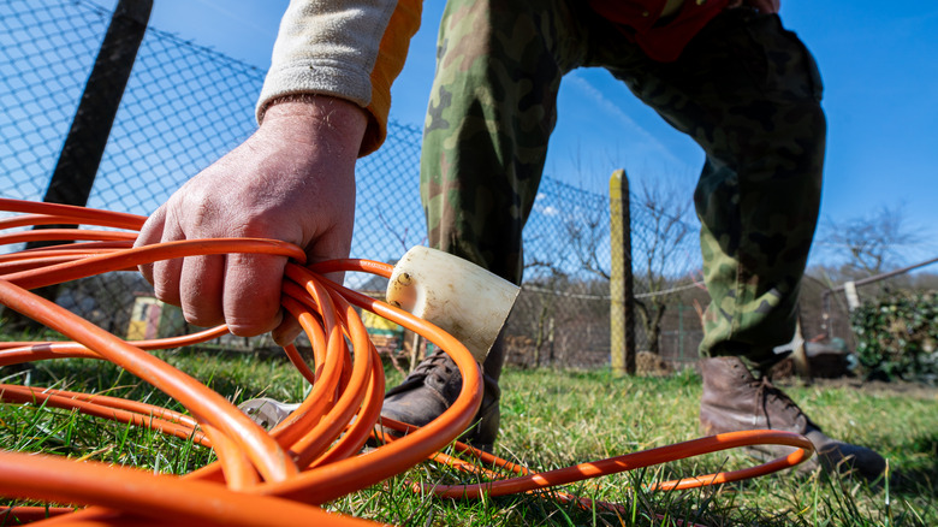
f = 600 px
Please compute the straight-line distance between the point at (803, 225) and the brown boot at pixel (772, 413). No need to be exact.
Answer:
approximately 197 mm
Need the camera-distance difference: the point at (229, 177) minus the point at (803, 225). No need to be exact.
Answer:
approximately -337 mm
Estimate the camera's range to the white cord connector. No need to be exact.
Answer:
approximately 308 mm
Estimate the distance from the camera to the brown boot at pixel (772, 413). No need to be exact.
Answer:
approximately 613 mm
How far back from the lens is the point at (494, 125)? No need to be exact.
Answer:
approximately 487 mm
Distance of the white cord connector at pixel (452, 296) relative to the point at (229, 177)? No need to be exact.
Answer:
approximately 124 mm
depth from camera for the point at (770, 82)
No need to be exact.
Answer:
approximately 628 mm
